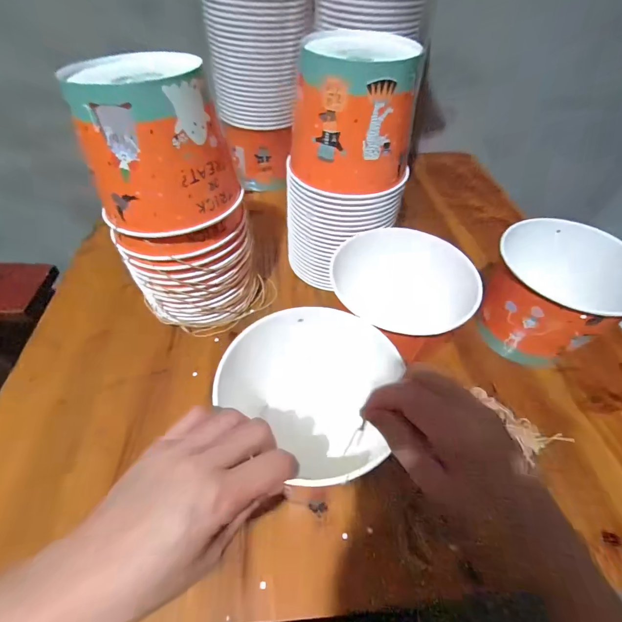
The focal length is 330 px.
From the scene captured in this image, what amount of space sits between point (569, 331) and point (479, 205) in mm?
405

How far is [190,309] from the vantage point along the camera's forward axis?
0.463 metres

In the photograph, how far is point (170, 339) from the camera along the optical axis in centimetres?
47.8

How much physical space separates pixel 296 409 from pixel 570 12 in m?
0.866

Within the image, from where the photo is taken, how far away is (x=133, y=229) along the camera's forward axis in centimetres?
36.1

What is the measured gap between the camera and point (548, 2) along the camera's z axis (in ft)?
2.067

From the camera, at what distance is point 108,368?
442mm

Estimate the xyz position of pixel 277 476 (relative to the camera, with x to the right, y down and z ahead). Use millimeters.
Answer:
(-21, 103, 209)

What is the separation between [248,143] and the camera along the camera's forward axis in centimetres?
65.6

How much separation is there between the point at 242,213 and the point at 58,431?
346mm

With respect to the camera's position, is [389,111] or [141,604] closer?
[141,604]

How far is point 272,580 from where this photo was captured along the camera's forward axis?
309 millimetres

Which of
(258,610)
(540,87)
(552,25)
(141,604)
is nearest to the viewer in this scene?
(141,604)

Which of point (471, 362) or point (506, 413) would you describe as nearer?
point (506, 413)

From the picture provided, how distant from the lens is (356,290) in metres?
0.379

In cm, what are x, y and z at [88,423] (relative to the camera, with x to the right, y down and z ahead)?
(-26.9, 13.6, 40.5)

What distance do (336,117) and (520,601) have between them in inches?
17.93

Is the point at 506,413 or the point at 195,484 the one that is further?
the point at 506,413

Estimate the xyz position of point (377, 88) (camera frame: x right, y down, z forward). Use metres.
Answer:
(0.067, -0.225, 0.338)

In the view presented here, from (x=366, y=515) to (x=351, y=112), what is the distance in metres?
0.418

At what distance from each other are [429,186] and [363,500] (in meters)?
0.670

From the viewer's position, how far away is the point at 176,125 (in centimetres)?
31.1

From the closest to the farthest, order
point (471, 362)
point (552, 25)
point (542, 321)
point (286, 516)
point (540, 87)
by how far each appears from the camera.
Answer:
point (286, 516), point (542, 321), point (471, 362), point (552, 25), point (540, 87)
